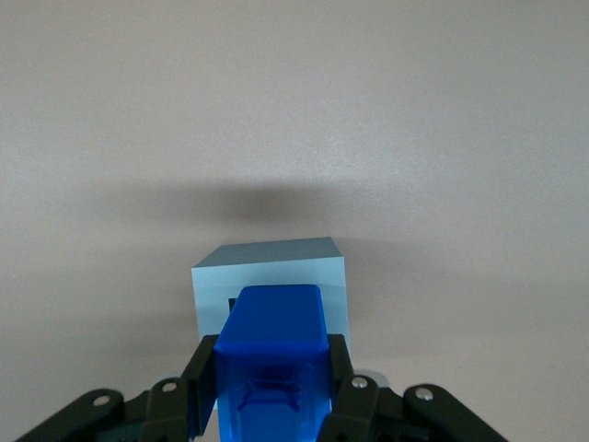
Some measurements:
The camera sees pixel (515, 253) at a depth of 11in.
Pixel (517, 266) sits 11in from the camera.
Seen from the camera, pixel (255, 193) lies at a depth of 11in.
The vector from pixel (517, 266) to pixel (81, 208) has a length of 14in.
